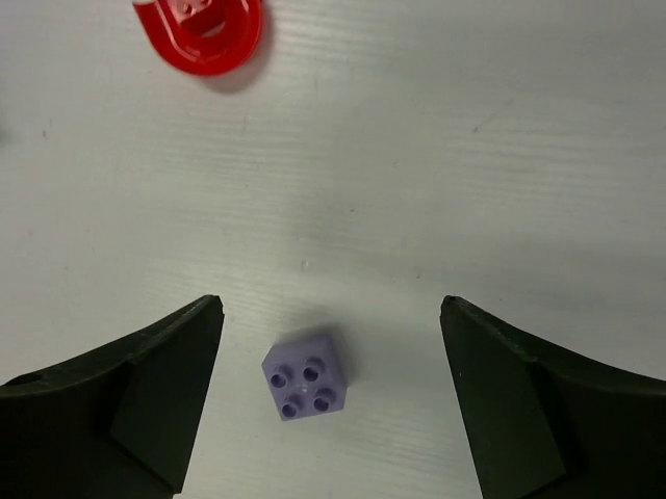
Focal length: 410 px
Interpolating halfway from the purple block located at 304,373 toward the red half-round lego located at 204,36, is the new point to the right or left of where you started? left
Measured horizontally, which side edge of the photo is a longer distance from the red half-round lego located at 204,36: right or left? right
